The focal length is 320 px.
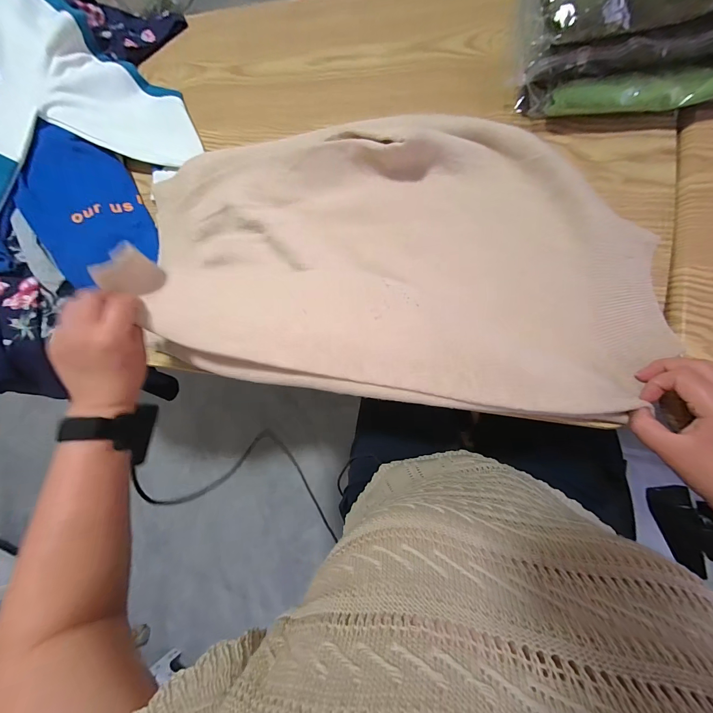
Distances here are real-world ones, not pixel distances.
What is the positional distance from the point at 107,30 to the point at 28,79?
17.0cm

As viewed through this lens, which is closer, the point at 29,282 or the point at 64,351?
the point at 64,351

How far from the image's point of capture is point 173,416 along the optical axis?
117.8 cm

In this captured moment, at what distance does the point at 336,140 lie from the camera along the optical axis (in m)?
0.380

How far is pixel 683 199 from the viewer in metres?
0.322

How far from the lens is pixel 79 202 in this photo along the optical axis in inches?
18.06

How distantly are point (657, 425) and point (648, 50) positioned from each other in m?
0.350

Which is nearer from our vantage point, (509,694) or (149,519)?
(509,694)

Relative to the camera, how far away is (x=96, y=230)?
1.492ft

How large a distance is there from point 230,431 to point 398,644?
127.3 centimetres

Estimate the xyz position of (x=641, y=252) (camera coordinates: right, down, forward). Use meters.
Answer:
(0.283, -0.103, 0.314)

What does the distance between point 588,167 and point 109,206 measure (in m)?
0.628

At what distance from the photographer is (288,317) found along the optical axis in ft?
1.158

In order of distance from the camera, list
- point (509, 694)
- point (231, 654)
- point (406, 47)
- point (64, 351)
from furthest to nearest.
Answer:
point (406, 47), point (64, 351), point (231, 654), point (509, 694)

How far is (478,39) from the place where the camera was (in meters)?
0.410

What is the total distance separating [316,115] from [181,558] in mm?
1352

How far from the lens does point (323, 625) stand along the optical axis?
0.174m

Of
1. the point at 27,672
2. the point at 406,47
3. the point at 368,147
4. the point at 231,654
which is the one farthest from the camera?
the point at 406,47

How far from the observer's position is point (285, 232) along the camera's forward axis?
405 millimetres

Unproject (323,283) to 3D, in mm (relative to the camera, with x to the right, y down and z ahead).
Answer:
(-39, -85, 368)

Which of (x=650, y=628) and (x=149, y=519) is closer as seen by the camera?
(x=650, y=628)

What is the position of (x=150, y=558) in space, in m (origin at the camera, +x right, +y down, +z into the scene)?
(-0.698, 0.683, 1.070)

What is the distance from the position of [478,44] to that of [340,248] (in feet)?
1.080
